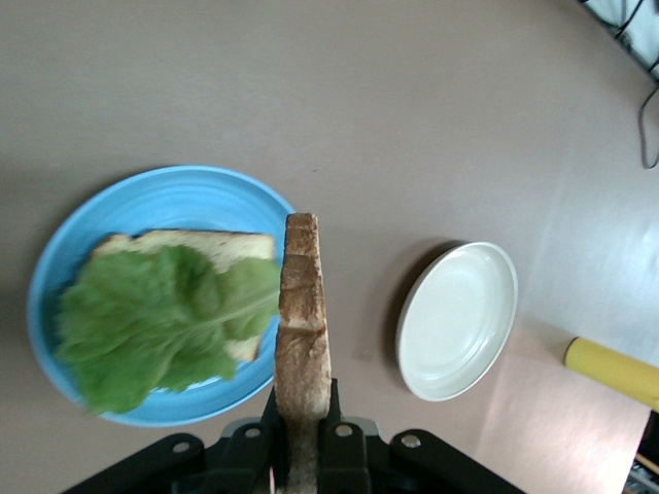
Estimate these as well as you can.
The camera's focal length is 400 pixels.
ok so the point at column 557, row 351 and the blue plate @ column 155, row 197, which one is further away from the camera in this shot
the point at column 557, row 351
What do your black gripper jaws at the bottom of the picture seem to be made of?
They seem to be made of black plastic with metal screws.
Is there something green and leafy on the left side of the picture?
Yes, there is.
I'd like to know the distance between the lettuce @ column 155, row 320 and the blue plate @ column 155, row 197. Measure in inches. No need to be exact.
approximately 3 in
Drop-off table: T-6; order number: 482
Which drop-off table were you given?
The drop-off table is T-6.
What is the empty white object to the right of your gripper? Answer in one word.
Plate
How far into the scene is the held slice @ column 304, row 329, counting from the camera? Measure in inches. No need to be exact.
approximately 5 in
